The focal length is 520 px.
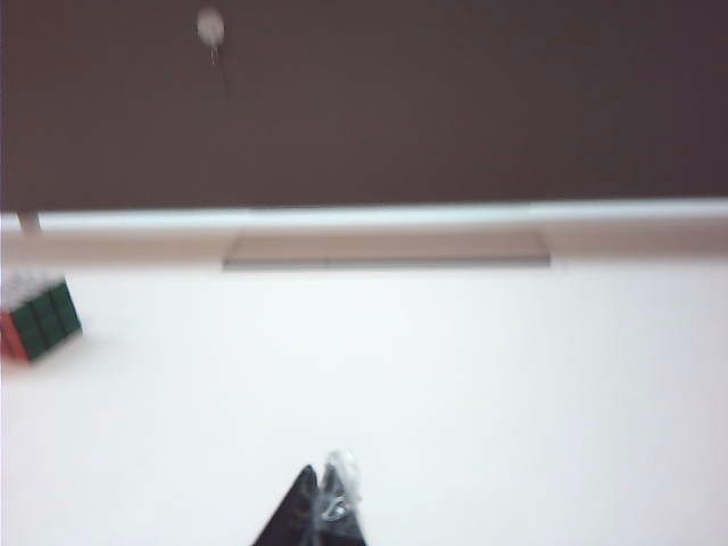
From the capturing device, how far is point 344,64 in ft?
1.964

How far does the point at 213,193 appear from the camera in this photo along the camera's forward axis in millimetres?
688

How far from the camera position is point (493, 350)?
435 millimetres

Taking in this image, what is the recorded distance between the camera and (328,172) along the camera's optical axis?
66.3cm

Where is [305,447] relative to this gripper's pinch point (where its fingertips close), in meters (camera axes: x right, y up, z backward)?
(-0.035, -0.082, -0.254)

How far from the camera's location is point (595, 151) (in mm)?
632

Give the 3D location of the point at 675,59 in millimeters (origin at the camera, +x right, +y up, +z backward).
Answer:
(338, 235, -575)

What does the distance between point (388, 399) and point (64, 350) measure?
0.975 ft

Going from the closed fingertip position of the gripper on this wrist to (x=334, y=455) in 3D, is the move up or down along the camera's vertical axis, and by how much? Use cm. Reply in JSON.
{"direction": "down", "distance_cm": 8.5}

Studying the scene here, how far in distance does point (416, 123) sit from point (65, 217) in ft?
1.740

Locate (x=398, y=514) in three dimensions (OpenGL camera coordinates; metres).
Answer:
(0.016, -0.141, -0.302)

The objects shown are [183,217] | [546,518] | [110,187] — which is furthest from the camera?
[183,217]

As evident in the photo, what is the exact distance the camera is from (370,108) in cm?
62.1

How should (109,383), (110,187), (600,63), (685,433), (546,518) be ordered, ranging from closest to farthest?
1. (546,518)
2. (685,433)
3. (109,383)
4. (600,63)
5. (110,187)

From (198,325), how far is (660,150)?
565mm

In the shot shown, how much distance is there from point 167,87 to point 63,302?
296 mm

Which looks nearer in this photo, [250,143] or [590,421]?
[590,421]

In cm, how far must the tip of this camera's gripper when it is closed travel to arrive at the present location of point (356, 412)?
28.9

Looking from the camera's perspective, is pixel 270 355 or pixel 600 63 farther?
pixel 600 63

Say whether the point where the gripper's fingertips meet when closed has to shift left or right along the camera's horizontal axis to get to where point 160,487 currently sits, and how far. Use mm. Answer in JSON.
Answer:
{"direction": "left", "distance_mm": 123}

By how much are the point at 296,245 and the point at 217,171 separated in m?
0.146

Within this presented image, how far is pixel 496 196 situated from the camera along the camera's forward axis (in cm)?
66.8

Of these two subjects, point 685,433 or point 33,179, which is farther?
point 33,179

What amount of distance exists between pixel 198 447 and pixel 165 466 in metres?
0.023

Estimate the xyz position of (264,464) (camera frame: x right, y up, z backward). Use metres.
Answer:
(-0.069, -0.126, -0.339)

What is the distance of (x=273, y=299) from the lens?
0.528 m

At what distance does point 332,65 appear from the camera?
0.600m
